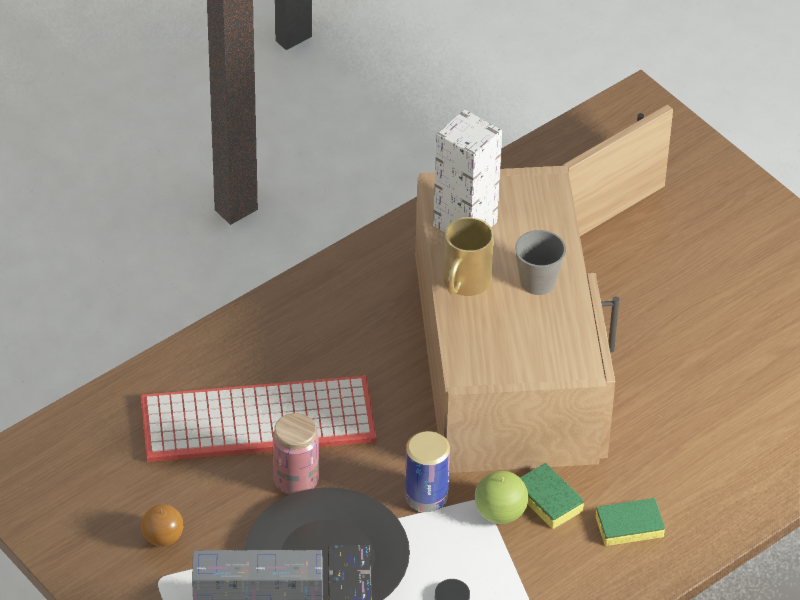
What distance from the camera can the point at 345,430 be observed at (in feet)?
16.402

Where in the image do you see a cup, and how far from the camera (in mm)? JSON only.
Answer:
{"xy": [539, 260], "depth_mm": 4992}

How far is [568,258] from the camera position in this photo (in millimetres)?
5024

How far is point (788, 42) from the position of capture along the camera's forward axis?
6.633 meters

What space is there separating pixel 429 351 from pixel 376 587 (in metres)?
0.466

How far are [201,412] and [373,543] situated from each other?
1.207ft

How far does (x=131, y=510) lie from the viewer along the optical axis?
490.2 cm

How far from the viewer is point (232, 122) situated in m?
6.052

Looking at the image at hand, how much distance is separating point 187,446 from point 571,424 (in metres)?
0.597

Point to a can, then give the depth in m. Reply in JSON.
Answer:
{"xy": [427, 471], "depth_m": 4.829}

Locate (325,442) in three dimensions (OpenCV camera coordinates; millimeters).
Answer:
(-116, 222, 4985)

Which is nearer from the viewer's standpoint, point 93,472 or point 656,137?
point 93,472

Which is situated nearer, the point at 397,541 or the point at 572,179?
the point at 397,541

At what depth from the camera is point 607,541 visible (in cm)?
486.1

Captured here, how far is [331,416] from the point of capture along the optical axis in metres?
5.018

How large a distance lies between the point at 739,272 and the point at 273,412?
824 millimetres

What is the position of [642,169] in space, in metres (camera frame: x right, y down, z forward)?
(0.402, -0.216, 5.310)

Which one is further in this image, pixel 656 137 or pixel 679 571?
pixel 656 137

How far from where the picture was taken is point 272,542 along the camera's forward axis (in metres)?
4.851
